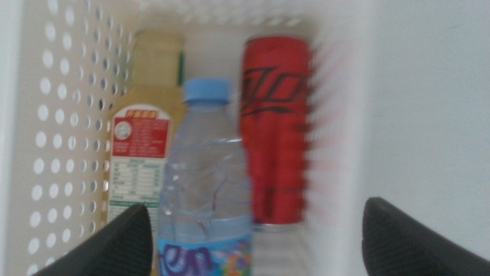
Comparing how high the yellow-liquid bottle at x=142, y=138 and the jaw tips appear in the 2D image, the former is higher.
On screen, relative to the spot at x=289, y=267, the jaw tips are higher.
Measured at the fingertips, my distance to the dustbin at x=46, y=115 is 6.0 inches.
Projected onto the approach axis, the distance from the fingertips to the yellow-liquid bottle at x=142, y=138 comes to 5.6 inches.
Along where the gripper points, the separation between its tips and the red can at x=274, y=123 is 5.5 inches.
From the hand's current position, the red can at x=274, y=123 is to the right.
